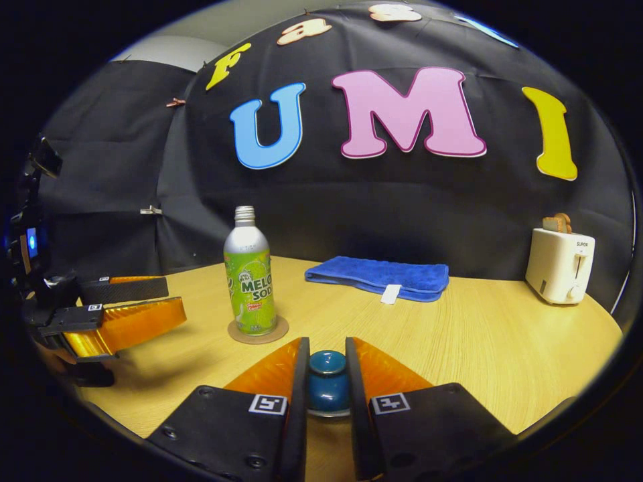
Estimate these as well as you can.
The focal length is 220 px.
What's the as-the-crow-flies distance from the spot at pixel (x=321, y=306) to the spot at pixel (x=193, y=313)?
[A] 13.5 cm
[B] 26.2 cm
B
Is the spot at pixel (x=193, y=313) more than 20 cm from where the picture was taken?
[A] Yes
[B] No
A
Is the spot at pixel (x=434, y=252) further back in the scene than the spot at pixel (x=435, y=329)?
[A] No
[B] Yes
B
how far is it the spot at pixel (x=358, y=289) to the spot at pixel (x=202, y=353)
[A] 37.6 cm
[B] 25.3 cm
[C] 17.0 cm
A
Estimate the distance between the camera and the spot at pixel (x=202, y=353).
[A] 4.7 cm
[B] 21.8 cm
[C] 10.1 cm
B
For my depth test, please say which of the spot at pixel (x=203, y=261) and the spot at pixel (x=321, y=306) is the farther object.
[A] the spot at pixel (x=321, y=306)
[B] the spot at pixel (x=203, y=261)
B
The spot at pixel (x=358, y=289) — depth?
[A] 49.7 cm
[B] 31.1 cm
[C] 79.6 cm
A
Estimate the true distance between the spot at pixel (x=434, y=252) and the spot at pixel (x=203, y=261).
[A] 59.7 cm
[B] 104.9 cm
B
